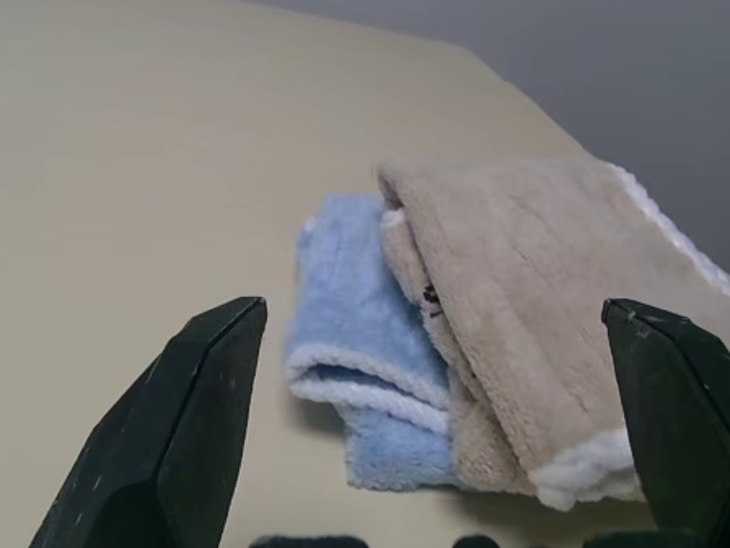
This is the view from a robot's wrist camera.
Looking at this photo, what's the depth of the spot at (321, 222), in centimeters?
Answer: It's about 29 cm away.
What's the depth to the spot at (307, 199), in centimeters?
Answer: Its depth is about 40 cm.
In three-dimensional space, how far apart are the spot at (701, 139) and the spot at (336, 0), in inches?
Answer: About 37 in.
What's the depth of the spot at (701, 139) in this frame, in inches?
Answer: It's 60 in away.
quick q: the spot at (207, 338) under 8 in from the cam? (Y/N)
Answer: Y
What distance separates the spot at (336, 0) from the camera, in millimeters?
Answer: Estimated at 1204 mm.
